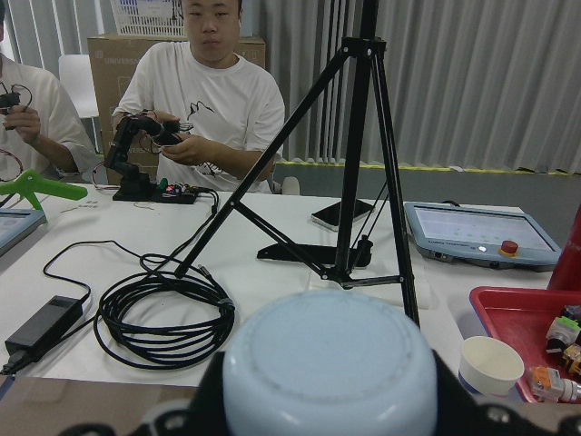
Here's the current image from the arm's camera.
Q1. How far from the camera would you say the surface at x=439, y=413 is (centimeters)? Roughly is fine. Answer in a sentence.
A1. Measured from the camera, the surface at x=439, y=413 is 12 cm away.

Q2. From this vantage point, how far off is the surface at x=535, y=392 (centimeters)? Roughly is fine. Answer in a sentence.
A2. The surface at x=535, y=392 appears at a camera distance of 54 cm.

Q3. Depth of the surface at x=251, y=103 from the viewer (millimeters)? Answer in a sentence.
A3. The z-distance from the camera to the surface at x=251, y=103 is 1410 mm.

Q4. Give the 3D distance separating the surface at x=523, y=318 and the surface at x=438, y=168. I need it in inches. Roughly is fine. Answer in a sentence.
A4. The 3D distance between the surface at x=523, y=318 and the surface at x=438, y=168 comes to 116 in.

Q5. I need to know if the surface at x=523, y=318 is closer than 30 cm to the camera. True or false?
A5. False

